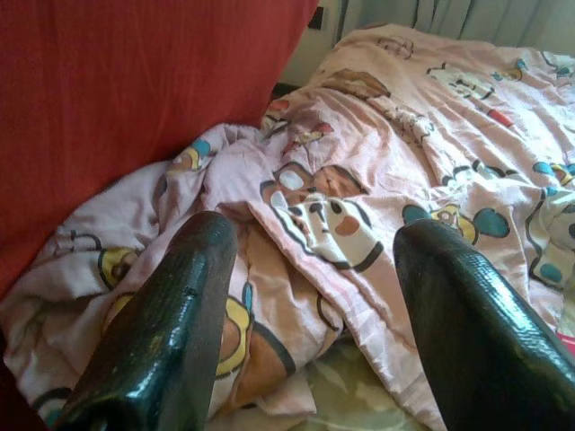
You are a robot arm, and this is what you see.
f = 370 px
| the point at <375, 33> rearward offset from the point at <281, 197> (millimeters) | 598 |
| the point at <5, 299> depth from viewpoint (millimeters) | 339 |
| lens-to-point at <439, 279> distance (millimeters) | 74 |
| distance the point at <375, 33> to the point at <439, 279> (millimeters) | 1218 |
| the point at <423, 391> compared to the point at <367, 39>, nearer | point at <423, 391> |
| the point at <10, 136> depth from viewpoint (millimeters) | 243 |
